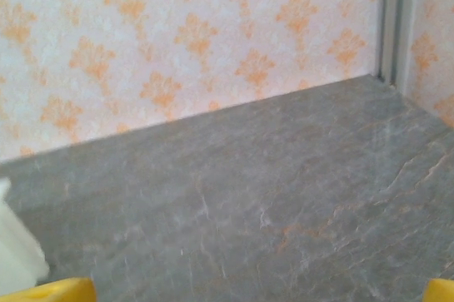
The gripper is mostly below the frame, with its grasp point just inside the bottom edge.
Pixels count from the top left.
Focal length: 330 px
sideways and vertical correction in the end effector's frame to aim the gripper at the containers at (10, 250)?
It's 0.180 m to the left and 0.081 m down in the gripper's frame.

